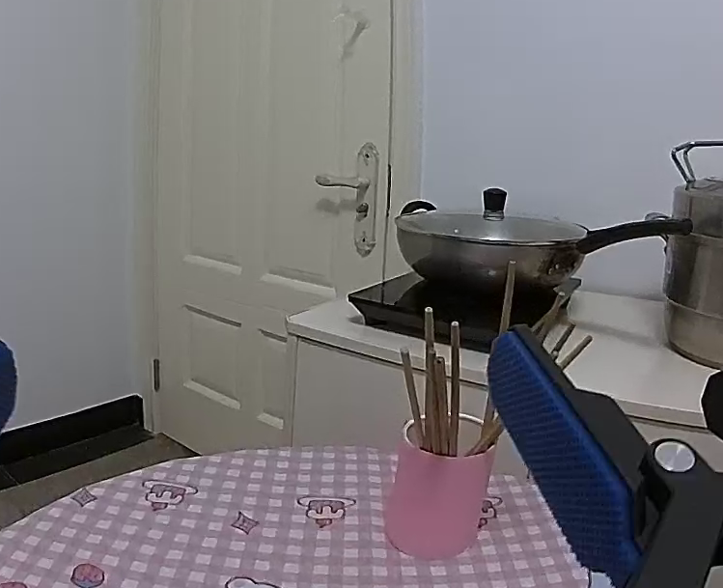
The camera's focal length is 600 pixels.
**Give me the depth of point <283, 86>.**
143 centimetres

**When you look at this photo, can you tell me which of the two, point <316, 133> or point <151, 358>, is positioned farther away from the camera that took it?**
point <151, 358>

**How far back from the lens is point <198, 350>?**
179 centimetres

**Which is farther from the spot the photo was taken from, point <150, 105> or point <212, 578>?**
point <150, 105>

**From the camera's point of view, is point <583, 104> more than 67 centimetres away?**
yes

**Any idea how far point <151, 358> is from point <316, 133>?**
100 centimetres

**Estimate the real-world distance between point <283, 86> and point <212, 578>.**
125 centimetres

